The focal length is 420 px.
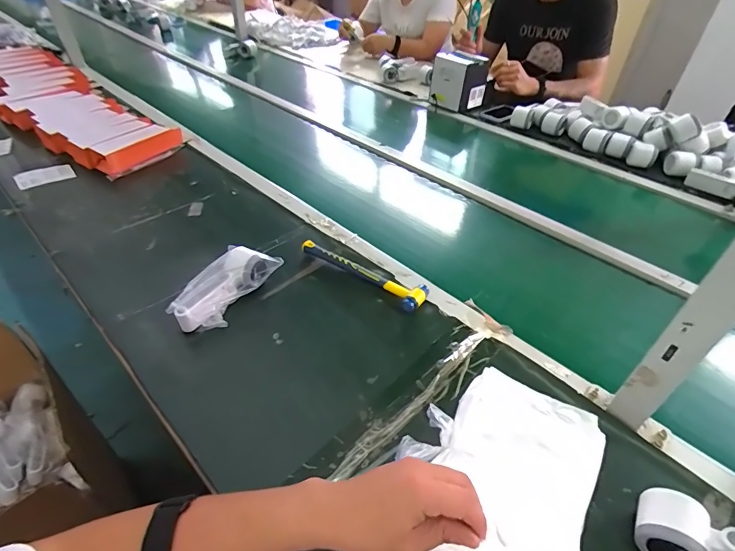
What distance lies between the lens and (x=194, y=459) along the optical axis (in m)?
0.481

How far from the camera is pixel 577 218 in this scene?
193.3cm

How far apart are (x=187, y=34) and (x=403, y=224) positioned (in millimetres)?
1878

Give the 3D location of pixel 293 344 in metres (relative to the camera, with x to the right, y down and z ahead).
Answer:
(-0.109, 0.102, 0.617)

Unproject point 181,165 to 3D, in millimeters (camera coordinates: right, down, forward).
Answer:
(-460, -272, 1028)

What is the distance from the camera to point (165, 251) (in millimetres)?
782

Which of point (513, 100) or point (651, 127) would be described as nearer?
point (651, 127)

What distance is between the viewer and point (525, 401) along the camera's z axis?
0.478 meters

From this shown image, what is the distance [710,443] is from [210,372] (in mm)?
666

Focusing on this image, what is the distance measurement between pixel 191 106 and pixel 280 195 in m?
0.834

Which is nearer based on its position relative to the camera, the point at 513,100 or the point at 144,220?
the point at 144,220

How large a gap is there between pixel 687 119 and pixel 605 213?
0.917 metres

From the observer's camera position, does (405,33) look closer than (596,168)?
No

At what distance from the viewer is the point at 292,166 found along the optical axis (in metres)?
1.282

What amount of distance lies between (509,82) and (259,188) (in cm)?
88.0

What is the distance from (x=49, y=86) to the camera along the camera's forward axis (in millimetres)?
1356

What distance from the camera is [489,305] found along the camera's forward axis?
69.1cm

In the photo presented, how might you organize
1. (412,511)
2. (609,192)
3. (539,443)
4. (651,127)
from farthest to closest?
(609,192) > (651,127) > (539,443) > (412,511)

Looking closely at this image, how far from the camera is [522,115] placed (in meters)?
1.217

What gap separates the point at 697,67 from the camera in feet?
6.344

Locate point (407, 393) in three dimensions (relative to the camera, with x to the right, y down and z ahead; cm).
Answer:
(5.4, 15.9, 55.7)

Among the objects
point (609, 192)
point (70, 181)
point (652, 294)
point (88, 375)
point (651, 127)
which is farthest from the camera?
point (609, 192)

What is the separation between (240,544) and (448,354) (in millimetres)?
370
